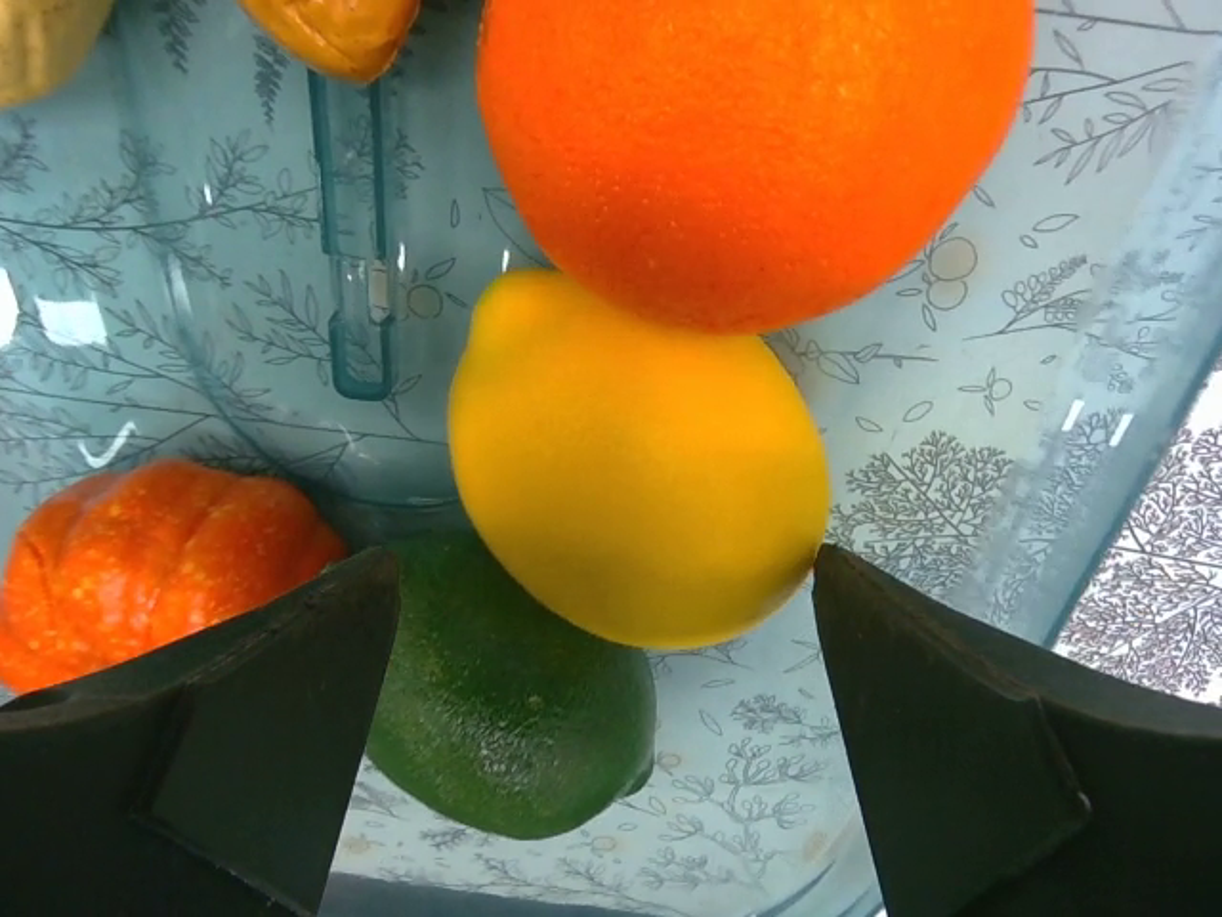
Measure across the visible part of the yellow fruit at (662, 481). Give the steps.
Real span ≈ 7.4 cm
Edge pixels: (450, 413), (822, 533)
Apparent span = √((822 − 450)² + (533 − 413)²) = 391 px
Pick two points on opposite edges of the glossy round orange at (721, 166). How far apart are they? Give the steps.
Real span ≈ 6.5 cm
Edge pixels: (499, 166), (986, 166)
Apparent span = 986 − 499 = 487 px
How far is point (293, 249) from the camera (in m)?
0.167
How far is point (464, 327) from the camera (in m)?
0.175
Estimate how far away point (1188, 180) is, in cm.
15.5
